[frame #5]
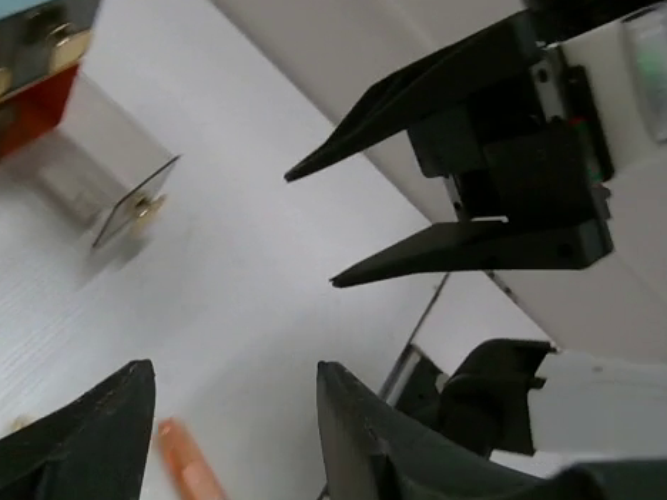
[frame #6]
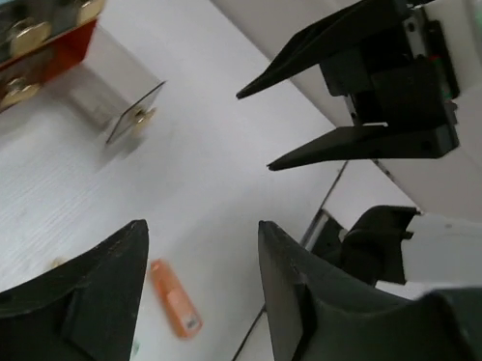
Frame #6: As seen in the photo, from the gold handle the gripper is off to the right.
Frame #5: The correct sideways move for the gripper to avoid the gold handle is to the right.
